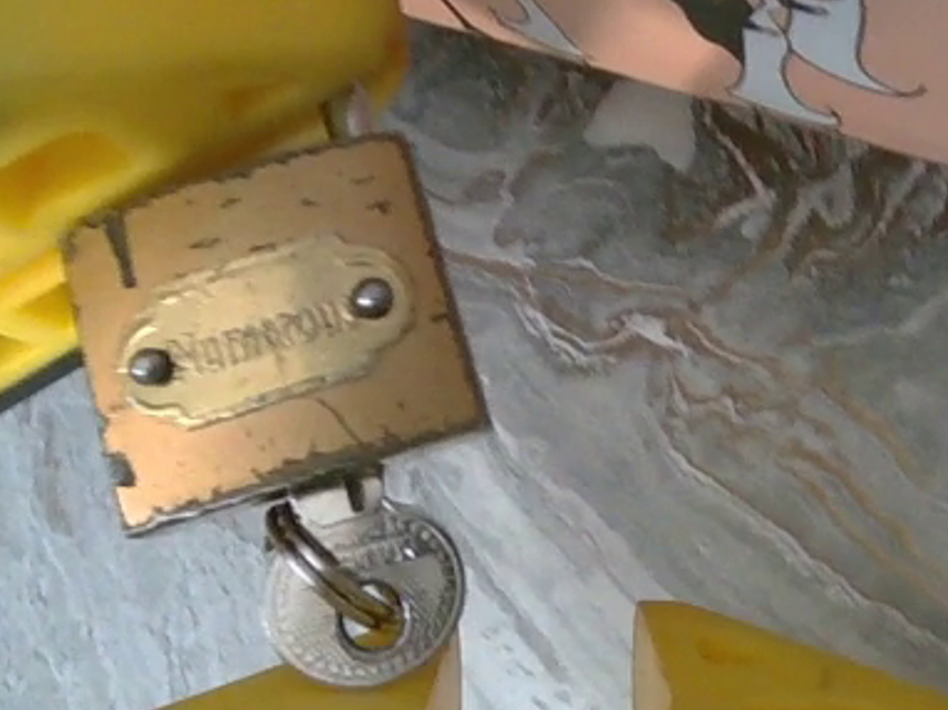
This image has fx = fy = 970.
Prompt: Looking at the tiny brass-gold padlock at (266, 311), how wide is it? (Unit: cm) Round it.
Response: About 3cm across.

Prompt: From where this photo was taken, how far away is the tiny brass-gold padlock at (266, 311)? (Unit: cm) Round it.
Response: It's 7cm away.

